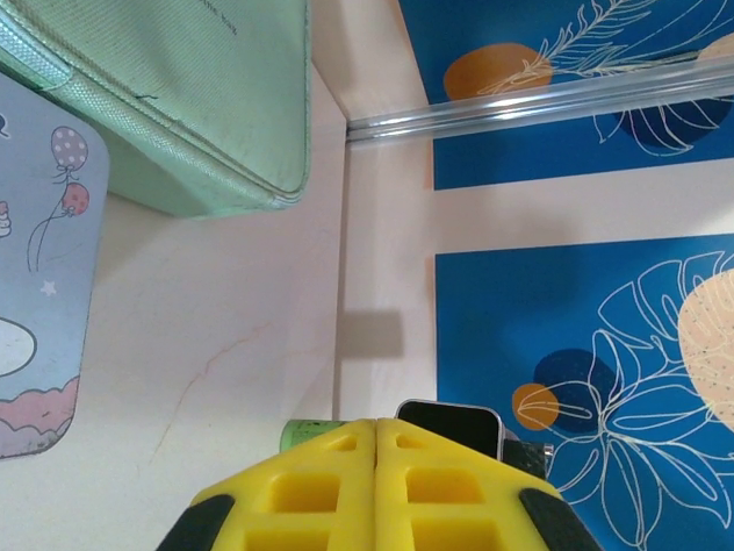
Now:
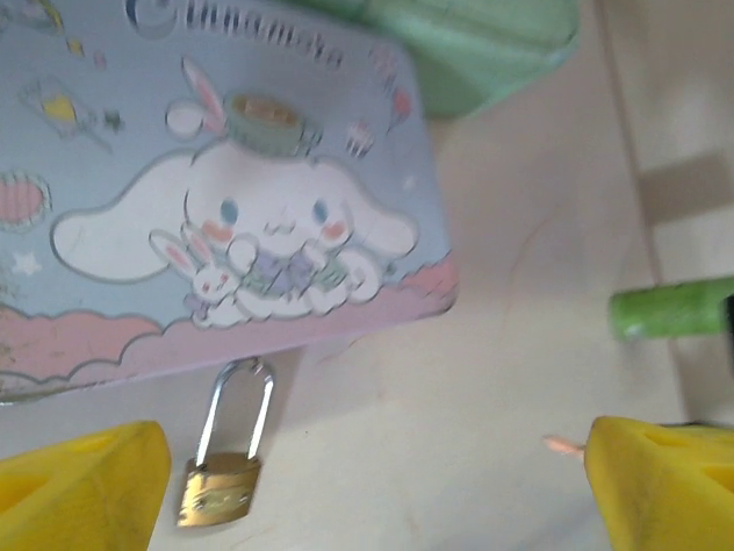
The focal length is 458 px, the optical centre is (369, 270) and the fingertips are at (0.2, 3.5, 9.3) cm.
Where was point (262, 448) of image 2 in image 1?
out of view
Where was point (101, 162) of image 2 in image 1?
out of view
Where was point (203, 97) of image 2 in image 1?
out of view
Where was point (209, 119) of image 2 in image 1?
out of view
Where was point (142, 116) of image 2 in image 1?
out of view
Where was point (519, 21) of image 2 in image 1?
[249, 162]
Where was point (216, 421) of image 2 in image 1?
out of view
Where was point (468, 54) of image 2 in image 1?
[189, 170]
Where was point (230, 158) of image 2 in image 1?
out of view
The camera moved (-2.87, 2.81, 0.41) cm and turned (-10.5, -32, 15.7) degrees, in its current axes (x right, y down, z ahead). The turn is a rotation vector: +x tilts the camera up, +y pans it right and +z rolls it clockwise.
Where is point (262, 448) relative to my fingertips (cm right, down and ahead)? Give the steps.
In image 1: out of view, so can't triangulate
Depth ≈ 21.3 cm
Right of the camera = (x − centre x) × depth ÷ focal length = (262 − 369) × 21.3 ÷ 458 = -5.0 cm
Down from the camera = (y − centre y) × depth ÷ focal length = (448 − 270) × 21.3 ÷ 458 = 8.3 cm
From the fingertips = (right, down, depth) − fingertips = (-5.0, 8.3, 21.3) − (0.2, 3.5, 9.3) = (-5.2, 4.8, 12.0) cm
Between the fingers? no
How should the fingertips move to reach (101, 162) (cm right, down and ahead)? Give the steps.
In image 1: out of view, so can't triangulate
Depth ≈ 12.5 cm
Right of the camera = (x − centre x) × depth ÷ focal length = (101 − 369) × 12.5 ÷ 458 = -7.3 cm
Down from the camera = (y − centre y) × depth ÷ focal length = (162 − 270) × 12.5 ÷ 458 = -2.9 cm
From the fingertips = (right, down, depth) − fingertips = (-7.3, -2.9, 12.5) − (0.2, 3.5, 9.3) = (-7.5, -6.4, 3.2) cm
Between the fingers? no
